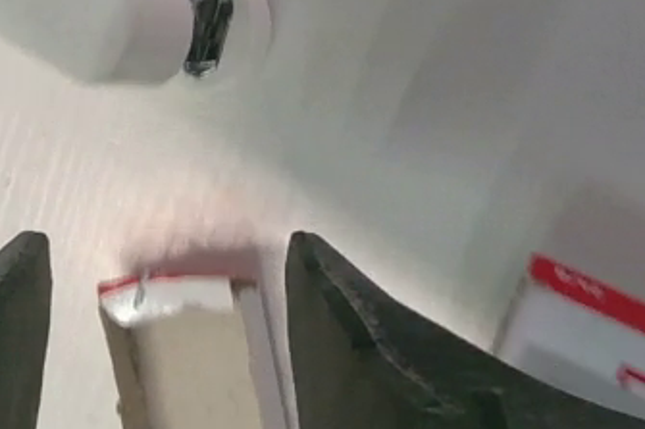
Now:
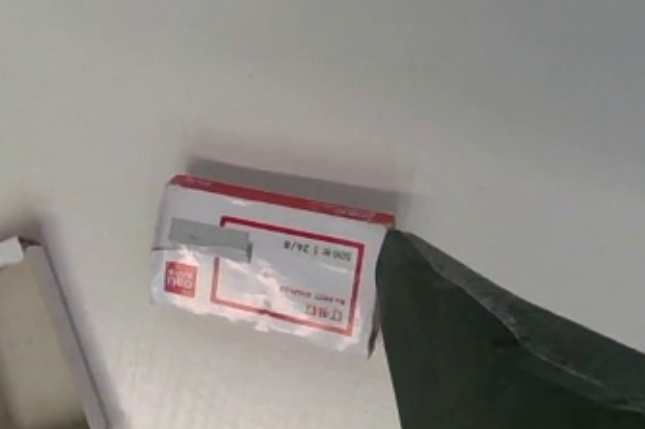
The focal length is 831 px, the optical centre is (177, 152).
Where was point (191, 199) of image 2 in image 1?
[572, 325]
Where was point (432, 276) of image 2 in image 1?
on the gripper
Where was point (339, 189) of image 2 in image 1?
out of view
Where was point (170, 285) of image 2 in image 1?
out of view
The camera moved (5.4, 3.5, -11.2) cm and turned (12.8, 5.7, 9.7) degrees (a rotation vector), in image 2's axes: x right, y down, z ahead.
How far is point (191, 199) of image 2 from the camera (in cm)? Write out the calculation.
In image 1: (572, 325)
Lens distortion: small
With the camera's turn undone = (572, 325) rotated by (-12.8, -5.7, -9.7) degrees = (536, 452)
Disparity in x = 536 - 191 = 345 px
Pixels from centre = 536 - 177 = 359 px
Depth = (focal length × move right - pixels from centre × move ahead) / disparity = (831 × 5.4 - 359 × (-11.2)) / 345 = (4487.4 - (-4020.8)) / 345 = 8508.2 / 345 = 24.7 cm
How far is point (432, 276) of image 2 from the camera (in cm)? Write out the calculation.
In image 1: it moves with the camera, so can't triangulate
Depth ≈ 11.9 cm
